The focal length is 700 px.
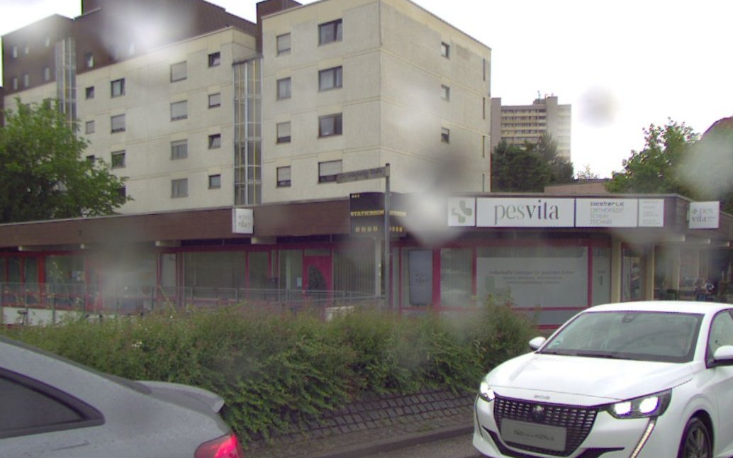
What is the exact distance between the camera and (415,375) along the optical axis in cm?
836

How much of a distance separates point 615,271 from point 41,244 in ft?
85.7

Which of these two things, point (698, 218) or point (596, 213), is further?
point (698, 218)

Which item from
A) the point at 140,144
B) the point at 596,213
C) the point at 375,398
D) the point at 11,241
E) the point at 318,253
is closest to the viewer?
the point at 375,398

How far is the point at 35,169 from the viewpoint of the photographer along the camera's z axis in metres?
37.6

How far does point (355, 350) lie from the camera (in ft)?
25.0

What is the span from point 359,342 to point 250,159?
4251cm

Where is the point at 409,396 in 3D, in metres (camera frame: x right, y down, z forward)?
(0.48, 1.82, 7.92)

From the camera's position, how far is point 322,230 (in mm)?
22720

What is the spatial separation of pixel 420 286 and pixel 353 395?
15290 mm

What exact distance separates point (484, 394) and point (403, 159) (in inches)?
1479

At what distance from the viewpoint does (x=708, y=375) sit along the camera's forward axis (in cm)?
569

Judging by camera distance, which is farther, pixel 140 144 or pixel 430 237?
pixel 140 144

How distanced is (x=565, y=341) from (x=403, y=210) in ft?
34.4

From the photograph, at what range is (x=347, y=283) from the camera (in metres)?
23.8

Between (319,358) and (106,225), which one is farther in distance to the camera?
(106,225)

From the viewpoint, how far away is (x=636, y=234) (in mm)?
24533

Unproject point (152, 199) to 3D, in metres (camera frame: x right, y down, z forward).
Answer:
(-16.11, -2.18, 52.02)

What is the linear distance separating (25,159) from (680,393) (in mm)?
40485

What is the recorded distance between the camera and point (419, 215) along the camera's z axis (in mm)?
20833

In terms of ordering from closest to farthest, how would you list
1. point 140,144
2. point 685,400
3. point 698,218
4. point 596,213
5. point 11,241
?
point 685,400, point 596,213, point 698,218, point 11,241, point 140,144

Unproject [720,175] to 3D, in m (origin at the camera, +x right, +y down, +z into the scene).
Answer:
(20.60, -2.90, 43.94)

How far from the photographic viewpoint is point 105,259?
30784mm
